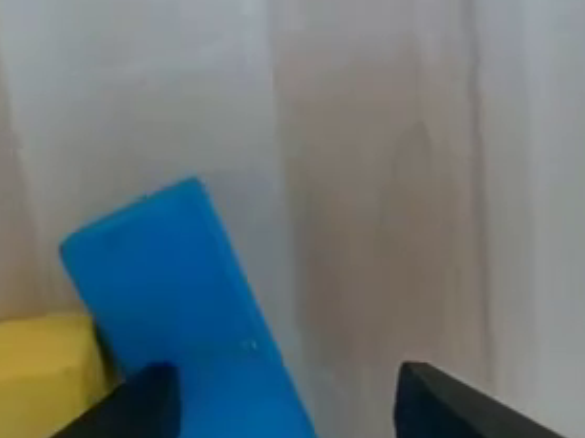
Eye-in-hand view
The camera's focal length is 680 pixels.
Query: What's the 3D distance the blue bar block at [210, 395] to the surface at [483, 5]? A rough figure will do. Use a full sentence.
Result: A straight line from the blue bar block at [210, 395] to the surface at [483, 5] would be 3 inches long.
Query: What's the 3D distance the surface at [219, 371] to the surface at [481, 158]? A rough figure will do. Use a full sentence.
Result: A straight line from the surface at [219, 371] to the surface at [481, 158] would be 2 inches long.
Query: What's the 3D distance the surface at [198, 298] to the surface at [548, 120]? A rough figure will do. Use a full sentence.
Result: A straight line from the surface at [198, 298] to the surface at [548, 120] would be 3 inches long.
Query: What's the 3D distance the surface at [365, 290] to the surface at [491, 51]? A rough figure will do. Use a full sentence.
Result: A straight line from the surface at [365, 290] to the surface at [491, 51] would be 2 inches long.
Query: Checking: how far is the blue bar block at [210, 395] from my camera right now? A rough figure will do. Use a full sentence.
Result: The range from the camera to the blue bar block at [210, 395] is 4 inches.
